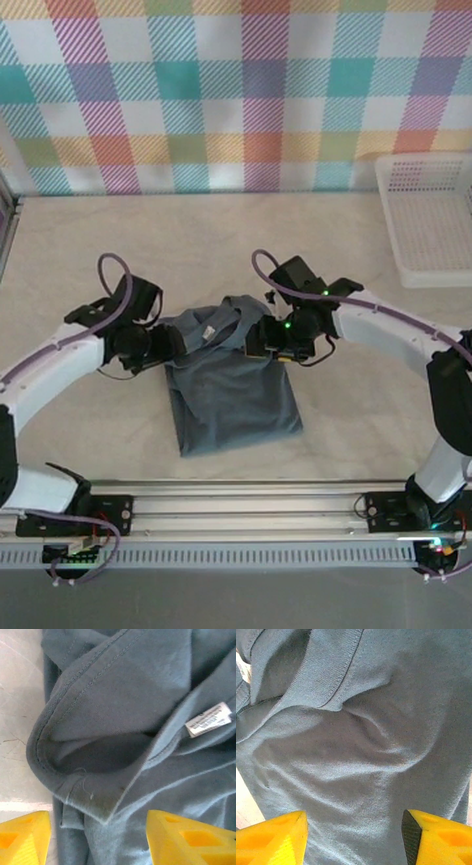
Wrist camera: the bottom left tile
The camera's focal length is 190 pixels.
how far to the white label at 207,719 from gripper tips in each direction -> 7.2 centimetres right, 3.4 centimetres up and 5.2 centimetres forward, relative to the hand.
